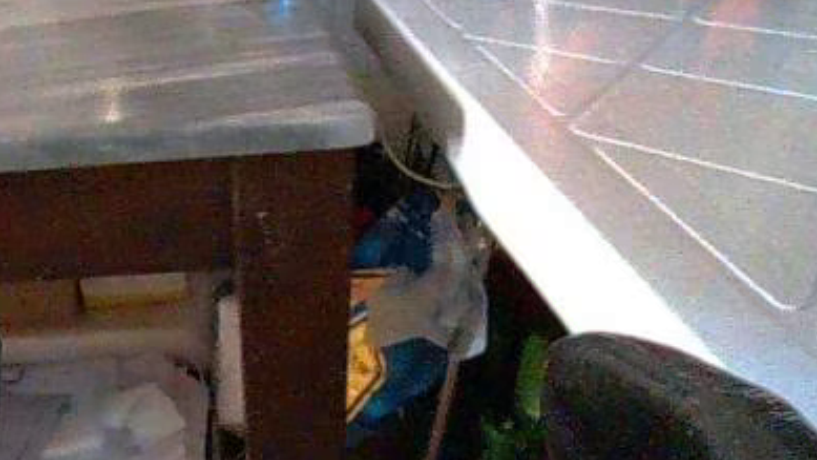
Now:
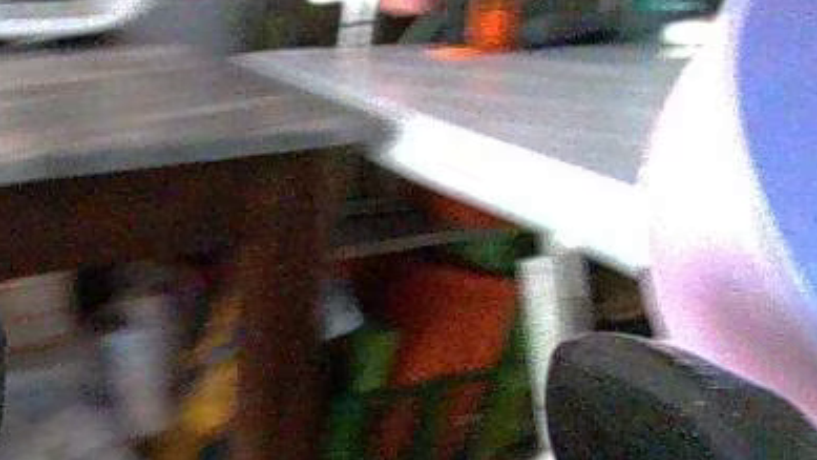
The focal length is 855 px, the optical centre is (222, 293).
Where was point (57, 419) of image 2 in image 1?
[138, 393]
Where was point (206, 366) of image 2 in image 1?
hidden
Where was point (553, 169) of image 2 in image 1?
[623, 249]
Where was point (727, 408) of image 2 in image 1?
on the gripper
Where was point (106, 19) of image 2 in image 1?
out of view
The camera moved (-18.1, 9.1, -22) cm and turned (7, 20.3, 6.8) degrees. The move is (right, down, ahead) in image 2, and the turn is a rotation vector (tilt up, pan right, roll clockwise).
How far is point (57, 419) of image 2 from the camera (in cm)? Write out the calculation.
In image 1: (138, 393)
Lens distortion: small
With the camera's turn undone = (138, 393) rotated by (-7, -20.3, -6.8) degrees = (-178, 549)
Parallax in x = -178 - 57 = -235 px
Pixels from centre = -178 - 222 = -400 px
Depth = (focal length * move right - pixels from centre * move ahead) / parallax = (855 * (-18.1) - (-400) * (-22)) / (-235) = (-15475.5 - 8800) / (-235) = -24275.5 / (-235) = 103.3 cm
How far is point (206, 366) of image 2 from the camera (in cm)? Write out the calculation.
In image 1: hidden, so can't triangulate
Depth by eye ≈ 107.6 cm
